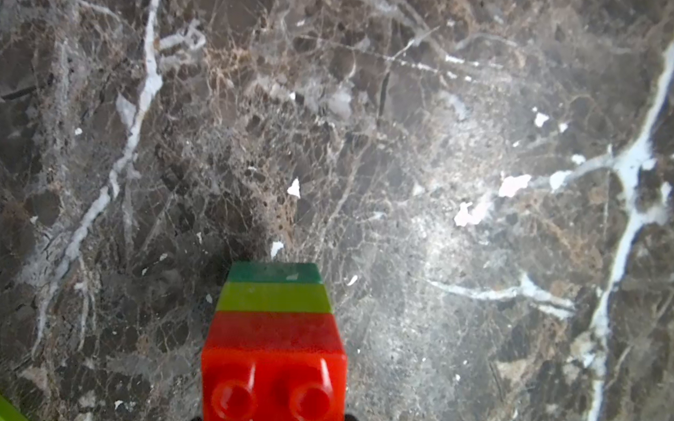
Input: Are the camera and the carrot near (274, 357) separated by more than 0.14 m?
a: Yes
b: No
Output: b
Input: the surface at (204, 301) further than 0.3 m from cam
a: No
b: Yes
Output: a
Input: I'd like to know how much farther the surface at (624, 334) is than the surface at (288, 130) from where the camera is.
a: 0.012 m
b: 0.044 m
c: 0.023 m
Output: b
